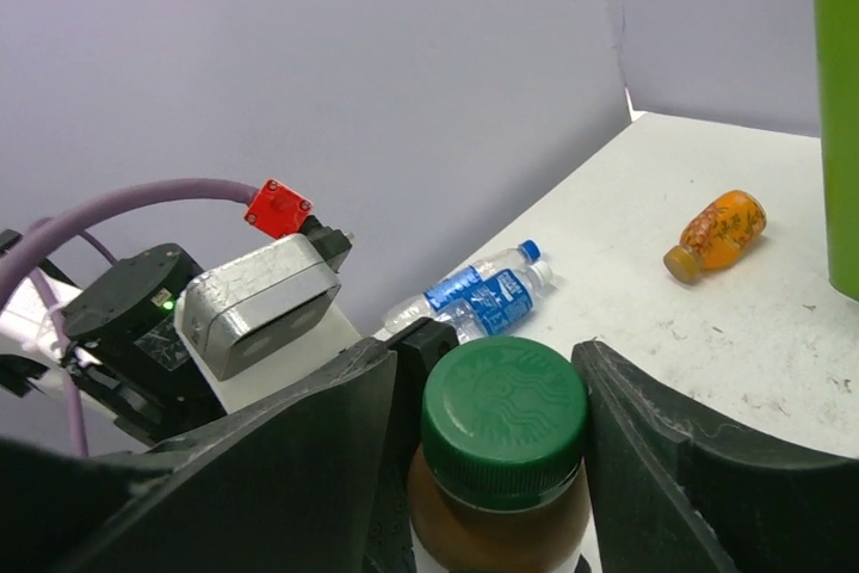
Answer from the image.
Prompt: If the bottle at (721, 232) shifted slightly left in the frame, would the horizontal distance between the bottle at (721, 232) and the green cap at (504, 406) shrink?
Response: Yes.

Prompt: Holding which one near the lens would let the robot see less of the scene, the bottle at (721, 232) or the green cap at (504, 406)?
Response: The bottle.

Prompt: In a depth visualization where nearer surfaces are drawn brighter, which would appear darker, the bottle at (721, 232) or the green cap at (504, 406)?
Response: The bottle.

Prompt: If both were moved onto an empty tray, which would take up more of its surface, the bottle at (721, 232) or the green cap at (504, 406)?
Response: The bottle.

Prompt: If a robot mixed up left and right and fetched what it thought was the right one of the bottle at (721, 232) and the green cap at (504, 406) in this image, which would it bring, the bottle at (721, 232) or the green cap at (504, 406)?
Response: The green cap.

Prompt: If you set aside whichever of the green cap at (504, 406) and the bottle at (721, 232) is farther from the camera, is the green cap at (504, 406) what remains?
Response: Yes.

